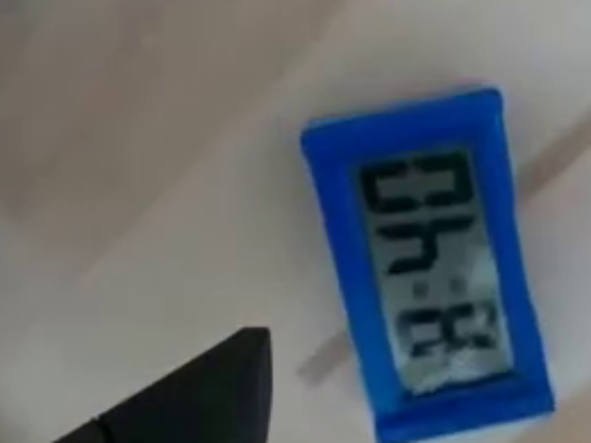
the small blue clock at pixel (410, 162) broader than 7 centimeters

no

Report the longest visible dimension of the small blue clock at pixel (410, 162). Tell me briefly.

6 centimeters or so.

